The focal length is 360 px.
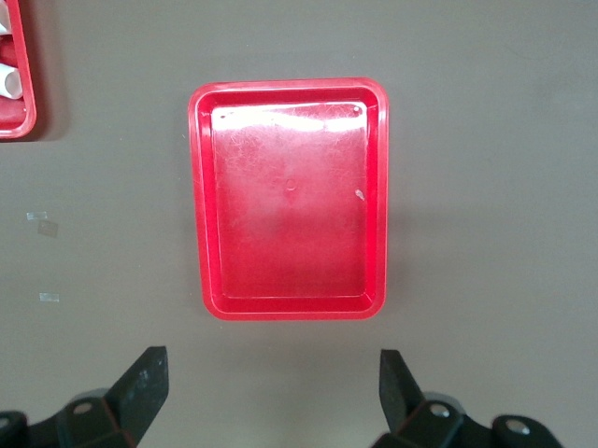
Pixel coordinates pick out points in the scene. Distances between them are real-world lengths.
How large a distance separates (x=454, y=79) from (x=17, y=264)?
70.6cm

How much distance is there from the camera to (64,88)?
51.0 cm

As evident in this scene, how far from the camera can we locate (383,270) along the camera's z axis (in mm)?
508

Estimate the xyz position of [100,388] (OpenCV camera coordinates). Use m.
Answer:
(-0.333, 0.271, 0.593)

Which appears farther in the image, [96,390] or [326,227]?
[96,390]

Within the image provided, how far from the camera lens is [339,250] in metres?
0.53

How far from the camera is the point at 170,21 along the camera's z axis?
487 mm

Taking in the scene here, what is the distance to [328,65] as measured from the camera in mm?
488

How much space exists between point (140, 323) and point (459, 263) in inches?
19.63

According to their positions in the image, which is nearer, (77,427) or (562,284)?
(77,427)

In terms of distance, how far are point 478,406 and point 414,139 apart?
43.3 cm

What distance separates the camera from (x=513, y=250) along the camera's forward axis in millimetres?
524

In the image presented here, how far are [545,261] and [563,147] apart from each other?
0.16m

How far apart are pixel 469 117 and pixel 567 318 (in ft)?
1.11

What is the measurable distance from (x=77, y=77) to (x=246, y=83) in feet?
0.81

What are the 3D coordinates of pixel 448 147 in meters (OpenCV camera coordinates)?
(0.205, -0.108, 0.501)

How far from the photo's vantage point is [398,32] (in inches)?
18.77

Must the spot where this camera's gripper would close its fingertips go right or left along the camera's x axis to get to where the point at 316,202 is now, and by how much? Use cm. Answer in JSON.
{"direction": "right", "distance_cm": 3.2}

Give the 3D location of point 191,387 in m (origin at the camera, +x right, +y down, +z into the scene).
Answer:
(-0.180, 0.265, 0.587)

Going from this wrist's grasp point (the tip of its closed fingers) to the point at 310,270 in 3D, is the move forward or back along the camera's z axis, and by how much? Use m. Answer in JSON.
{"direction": "forward", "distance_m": 0.376}

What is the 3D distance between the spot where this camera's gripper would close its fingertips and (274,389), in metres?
0.47

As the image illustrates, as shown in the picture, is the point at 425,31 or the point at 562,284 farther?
the point at 562,284

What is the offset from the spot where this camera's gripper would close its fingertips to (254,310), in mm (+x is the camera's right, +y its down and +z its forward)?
(-58, 65, 367)

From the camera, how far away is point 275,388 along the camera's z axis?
0.58m

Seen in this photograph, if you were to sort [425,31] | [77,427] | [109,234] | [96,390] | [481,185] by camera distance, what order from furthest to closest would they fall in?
[96,390], [109,234], [481,185], [425,31], [77,427]

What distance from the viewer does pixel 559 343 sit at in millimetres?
546

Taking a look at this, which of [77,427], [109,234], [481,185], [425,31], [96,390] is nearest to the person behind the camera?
[77,427]
